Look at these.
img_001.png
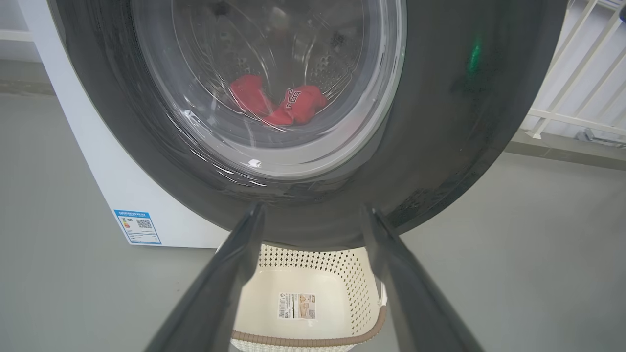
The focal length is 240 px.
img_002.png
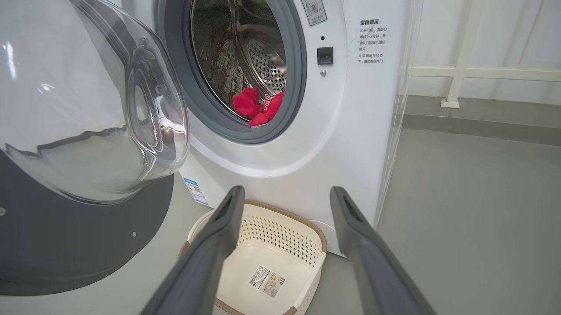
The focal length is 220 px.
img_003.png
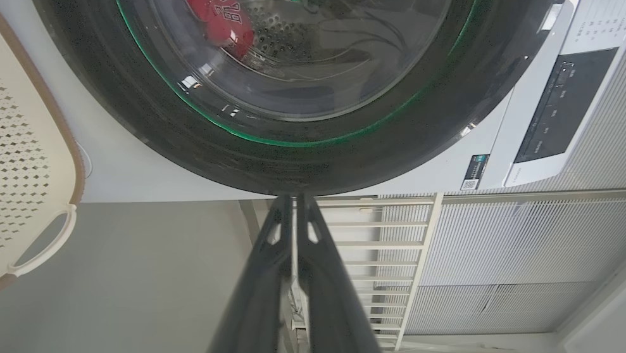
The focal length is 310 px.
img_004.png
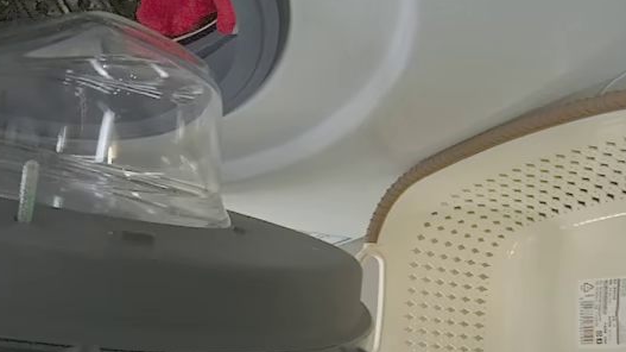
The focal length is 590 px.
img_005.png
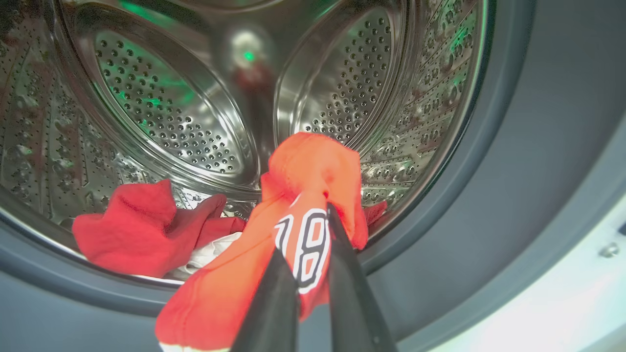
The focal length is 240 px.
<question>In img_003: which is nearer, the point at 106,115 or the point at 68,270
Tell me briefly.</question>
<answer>The point at 106,115, by the look of it.</answer>
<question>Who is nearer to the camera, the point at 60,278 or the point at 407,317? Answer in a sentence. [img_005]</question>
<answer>The point at 407,317 is nearer.</answer>
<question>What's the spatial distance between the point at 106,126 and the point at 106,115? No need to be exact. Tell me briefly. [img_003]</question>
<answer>About 18 mm.</answer>
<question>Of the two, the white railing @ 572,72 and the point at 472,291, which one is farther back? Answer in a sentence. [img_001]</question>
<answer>The white railing @ 572,72 is further.</answer>
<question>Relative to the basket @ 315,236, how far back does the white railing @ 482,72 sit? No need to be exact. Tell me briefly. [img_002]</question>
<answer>Roughly 366 mm farther from the camera.</answer>
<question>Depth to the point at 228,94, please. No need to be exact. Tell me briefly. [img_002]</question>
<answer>Maybe 593 mm.</answer>
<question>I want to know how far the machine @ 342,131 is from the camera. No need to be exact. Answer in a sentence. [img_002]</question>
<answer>Its depth is about 329 mm.</answer>
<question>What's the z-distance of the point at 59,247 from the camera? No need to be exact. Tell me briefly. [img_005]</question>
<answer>164 mm or so.</answer>
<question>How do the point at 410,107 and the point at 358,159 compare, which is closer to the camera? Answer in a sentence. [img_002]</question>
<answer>I'd say the point at 358,159.</answer>
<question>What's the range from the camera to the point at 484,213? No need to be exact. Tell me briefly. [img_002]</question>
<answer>Roughly 570 mm from the viewpoint.</answer>
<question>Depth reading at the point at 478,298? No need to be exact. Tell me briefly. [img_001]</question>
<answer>Somewhere near 581 mm.</answer>
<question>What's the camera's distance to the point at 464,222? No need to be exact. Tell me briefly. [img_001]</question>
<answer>Approximately 796 mm.</answer>
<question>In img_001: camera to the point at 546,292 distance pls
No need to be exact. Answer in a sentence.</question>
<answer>I'd estimate 620 mm.</answer>
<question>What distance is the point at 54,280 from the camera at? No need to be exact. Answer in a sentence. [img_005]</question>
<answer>It's about 155 mm away.</answer>
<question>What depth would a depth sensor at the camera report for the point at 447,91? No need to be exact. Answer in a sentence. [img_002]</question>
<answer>I'd estimate 934 mm.</answer>
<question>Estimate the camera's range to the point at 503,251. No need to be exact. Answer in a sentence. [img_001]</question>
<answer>The camera is 719 mm from the point at 503,251.</answer>
